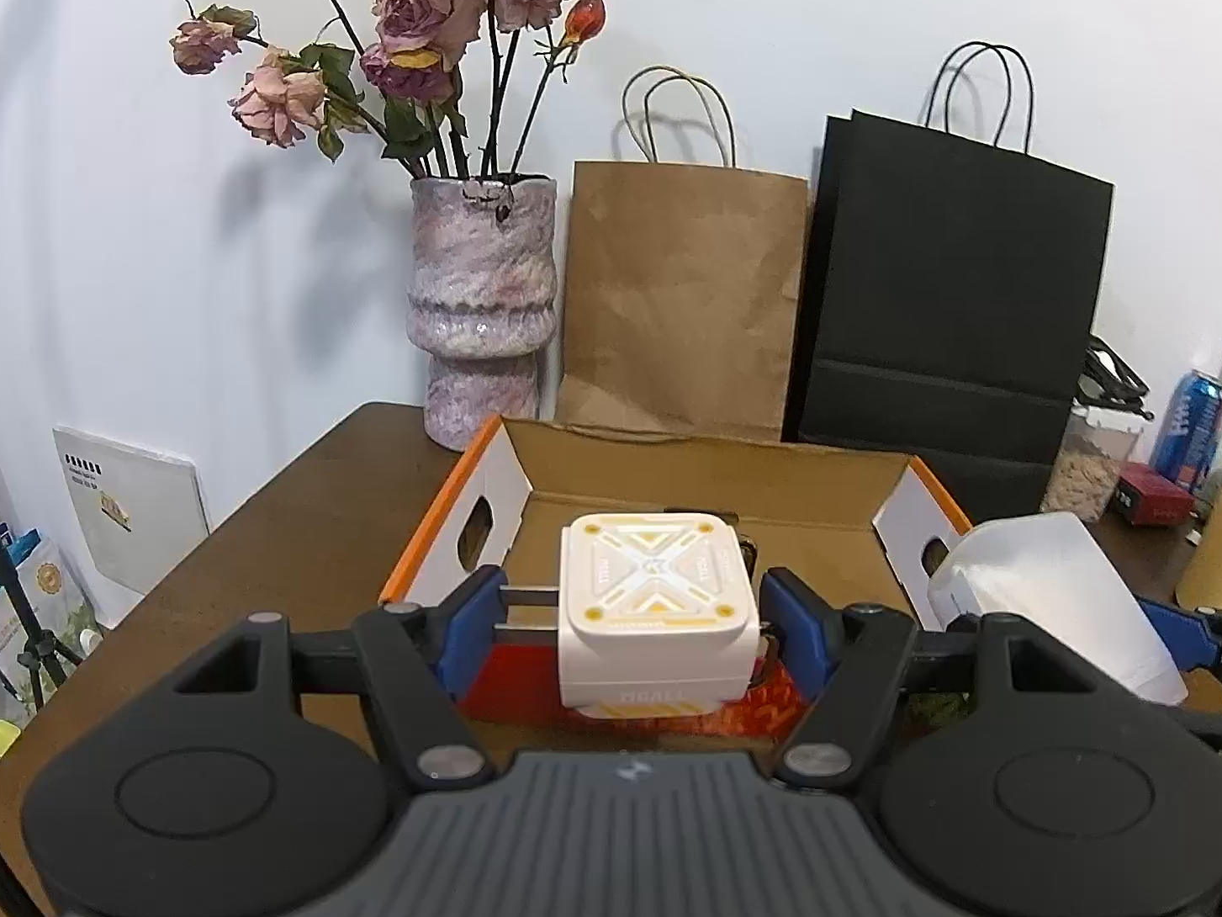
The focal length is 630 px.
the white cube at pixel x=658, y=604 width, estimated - 4.0 centimeters
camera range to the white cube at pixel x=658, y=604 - 12.3 centimeters
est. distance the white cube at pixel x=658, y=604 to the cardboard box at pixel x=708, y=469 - 35.2 centimeters
